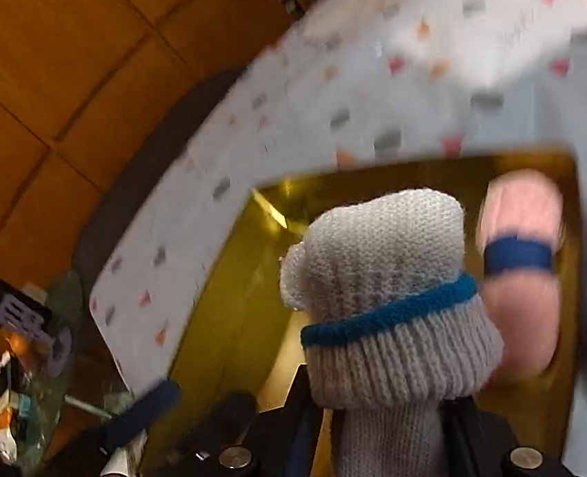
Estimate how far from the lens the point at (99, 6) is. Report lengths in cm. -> 88.8 centimetres
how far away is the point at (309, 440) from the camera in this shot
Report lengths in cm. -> 9.1 centimetres
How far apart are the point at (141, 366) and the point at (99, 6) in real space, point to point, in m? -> 0.913 metres
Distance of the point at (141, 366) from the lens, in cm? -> 45.5 centimetres
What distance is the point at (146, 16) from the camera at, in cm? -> 97.6 centimetres
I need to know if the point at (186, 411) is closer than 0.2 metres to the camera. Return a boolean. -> false
